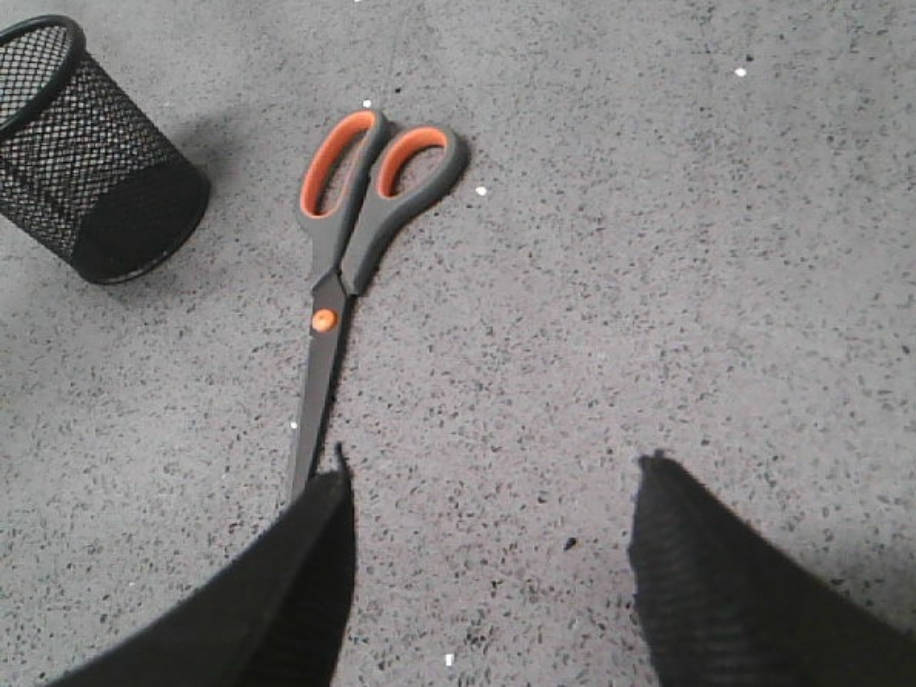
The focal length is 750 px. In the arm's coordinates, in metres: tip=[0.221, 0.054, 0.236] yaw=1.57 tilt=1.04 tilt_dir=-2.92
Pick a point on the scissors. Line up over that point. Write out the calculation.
Scissors: pixel (357, 227)
Where the gripper would land: (663, 673)
Gap right in the picture ~ -0.102 m
Gap up in the picture ~ 0.187 m
Picture right, in the arm's axes = (cos(yaw), sin(yaw)) = (cos(1.57), sin(1.57)) = (0.001, 1.000)
Picture up, in the arm's axes = (-sin(yaw), cos(yaw)) = (-1.000, 0.001)
Move = gap right * picture right + gap up * picture up = -0.102 * (0.001, 1.000) + 0.187 * (-1.000, 0.001) = (-0.187, -0.102) m
Goal = tip + move = (0.221, 0.054) + (-0.187, -0.102) = (0.034, -0.048) m
Length of the move = sqrt((-0.187)**2 + (-0.102)**2) = 0.213 m
Lined up before moving (within 0.02 m)? 0.213 >= 0.02, so no
